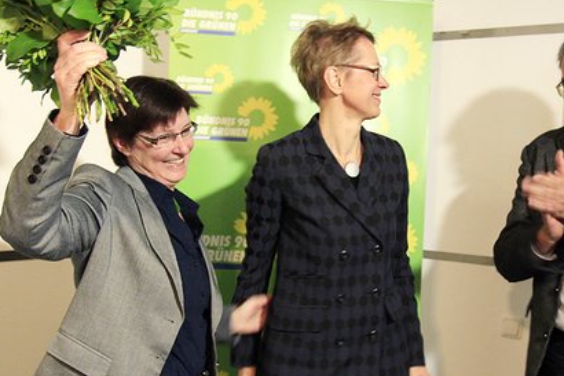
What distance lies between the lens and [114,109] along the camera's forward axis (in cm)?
133

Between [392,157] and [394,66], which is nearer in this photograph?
[392,157]

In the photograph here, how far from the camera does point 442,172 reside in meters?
2.98

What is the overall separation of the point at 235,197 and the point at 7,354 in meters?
1.01

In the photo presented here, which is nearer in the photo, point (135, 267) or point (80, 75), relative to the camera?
point (80, 75)

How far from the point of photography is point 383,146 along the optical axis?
6.33 ft

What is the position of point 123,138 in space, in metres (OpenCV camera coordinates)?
(-0.39, -0.12, 1.62)

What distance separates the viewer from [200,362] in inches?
62.3

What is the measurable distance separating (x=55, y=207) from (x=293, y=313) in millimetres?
740

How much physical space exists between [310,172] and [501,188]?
137cm

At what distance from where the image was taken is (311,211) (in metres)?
1.75

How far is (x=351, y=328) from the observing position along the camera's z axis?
1.74 meters

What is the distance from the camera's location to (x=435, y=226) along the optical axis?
3.00 m

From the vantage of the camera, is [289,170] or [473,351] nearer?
[289,170]

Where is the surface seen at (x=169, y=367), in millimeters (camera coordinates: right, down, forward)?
(-262, 419, 1502)

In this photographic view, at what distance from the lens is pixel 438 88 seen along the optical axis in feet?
9.86

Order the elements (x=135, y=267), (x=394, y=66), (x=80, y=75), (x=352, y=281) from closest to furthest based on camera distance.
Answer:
(x=80, y=75) < (x=135, y=267) < (x=352, y=281) < (x=394, y=66)

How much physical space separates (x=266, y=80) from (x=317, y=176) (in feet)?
3.25

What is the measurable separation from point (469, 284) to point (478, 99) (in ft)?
2.80

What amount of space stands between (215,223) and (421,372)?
110cm

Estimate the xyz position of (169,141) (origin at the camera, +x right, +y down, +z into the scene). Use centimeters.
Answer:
(-28, -12, 162)

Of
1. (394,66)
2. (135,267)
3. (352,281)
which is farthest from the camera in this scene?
(394,66)

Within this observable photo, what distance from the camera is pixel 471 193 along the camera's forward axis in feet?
9.50
